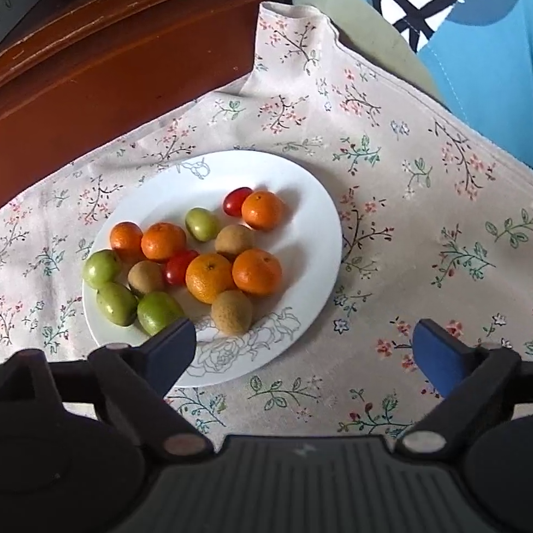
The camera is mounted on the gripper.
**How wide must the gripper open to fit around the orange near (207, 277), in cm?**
3.4 centimeters.

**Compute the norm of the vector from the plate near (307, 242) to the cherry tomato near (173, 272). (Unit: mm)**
97 millimeters.

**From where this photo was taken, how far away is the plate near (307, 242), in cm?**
28.7 centimeters.

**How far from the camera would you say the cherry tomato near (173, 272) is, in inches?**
10.9 inches.

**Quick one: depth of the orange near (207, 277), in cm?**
25.7 centimeters.

